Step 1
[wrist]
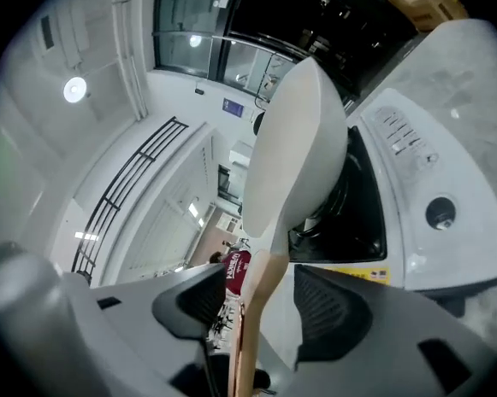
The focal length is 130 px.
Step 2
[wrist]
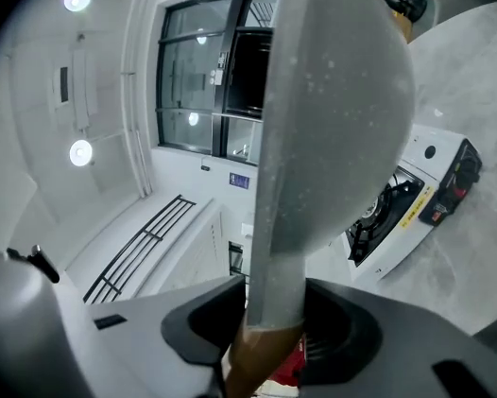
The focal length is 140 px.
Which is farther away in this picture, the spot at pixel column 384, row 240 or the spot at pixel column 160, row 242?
The spot at pixel column 160, row 242

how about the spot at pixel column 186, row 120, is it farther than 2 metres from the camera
Yes

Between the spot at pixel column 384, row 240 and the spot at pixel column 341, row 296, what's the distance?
0.25 metres

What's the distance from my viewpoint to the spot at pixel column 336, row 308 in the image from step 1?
0.05 metres

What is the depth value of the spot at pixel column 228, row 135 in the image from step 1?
2.99 metres

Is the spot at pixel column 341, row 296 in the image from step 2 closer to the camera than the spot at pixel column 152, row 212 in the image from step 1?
Yes

